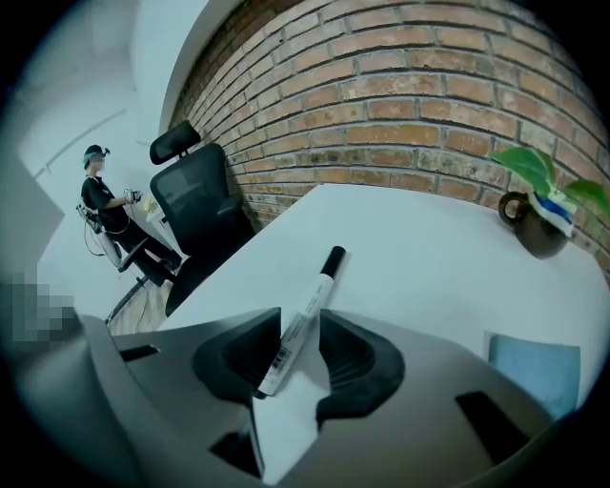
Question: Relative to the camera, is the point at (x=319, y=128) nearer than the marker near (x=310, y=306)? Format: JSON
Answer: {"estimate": false}

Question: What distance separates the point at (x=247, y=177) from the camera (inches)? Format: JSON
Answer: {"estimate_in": 28.2}

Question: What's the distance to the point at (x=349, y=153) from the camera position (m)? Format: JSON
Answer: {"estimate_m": 0.363}

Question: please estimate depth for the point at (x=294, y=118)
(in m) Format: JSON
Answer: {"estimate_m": 0.377}

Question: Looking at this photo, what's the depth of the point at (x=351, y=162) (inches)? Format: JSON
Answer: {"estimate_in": 14.8}

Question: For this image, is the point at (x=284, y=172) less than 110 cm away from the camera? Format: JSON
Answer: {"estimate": true}

